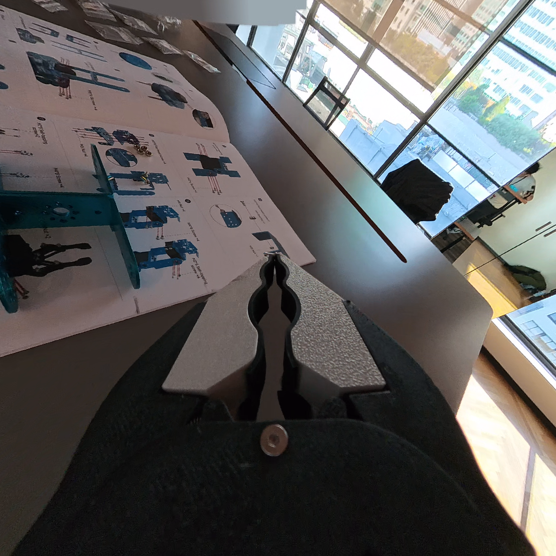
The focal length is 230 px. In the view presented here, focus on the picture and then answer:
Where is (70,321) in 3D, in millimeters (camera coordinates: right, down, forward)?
(-114, 24, 128)

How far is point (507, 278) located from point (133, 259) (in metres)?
4.06

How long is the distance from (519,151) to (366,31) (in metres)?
2.36

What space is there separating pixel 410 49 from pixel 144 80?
3835 mm

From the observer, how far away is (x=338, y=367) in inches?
2.75

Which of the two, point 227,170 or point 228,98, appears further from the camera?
point 228,98

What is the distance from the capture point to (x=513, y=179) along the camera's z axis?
242.9 cm

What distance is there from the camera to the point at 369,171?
11.228 feet

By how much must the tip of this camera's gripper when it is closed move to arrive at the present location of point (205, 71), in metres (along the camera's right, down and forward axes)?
(-0.134, -0.371, 0.282)

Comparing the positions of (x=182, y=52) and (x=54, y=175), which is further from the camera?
(x=182, y=52)

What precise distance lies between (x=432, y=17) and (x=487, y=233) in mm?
2503

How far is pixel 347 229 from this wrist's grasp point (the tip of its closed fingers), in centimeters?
22.2

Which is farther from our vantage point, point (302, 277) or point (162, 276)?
point (162, 276)

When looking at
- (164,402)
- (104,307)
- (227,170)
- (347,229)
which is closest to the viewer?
(164,402)

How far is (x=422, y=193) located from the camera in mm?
2269

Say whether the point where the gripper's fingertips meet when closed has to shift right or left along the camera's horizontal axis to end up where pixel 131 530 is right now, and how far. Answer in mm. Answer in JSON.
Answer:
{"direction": "left", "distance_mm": 23}

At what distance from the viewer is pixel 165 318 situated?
0.500ft

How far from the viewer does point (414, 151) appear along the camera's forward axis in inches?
117.26

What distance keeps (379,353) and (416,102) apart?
3.86 m

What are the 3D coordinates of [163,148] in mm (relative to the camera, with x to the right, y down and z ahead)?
(-121, -137, 247)

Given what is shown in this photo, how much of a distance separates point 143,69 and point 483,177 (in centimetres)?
345.4

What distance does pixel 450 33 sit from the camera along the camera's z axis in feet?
8.06

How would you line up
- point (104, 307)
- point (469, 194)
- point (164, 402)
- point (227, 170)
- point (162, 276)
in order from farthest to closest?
point (469, 194) > point (227, 170) > point (162, 276) > point (104, 307) > point (164, 402)

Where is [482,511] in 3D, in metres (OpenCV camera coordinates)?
(0.038, 0.044, 0.044)

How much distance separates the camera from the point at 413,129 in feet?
9.49

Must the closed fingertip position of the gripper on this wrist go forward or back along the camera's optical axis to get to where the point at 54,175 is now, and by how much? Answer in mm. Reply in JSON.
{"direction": "forward", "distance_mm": 20}

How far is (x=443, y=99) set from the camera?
2621mm
